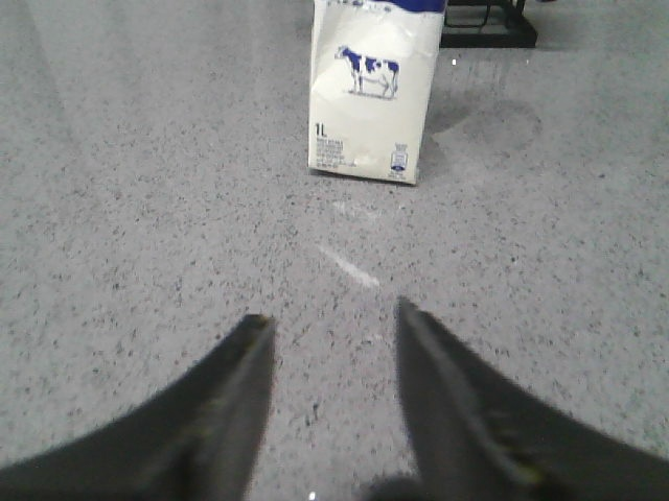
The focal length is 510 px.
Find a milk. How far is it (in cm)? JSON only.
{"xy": [374, 49], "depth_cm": 28.8}
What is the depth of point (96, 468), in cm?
6.2
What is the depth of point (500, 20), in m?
0.57
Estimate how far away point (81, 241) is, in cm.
30.0
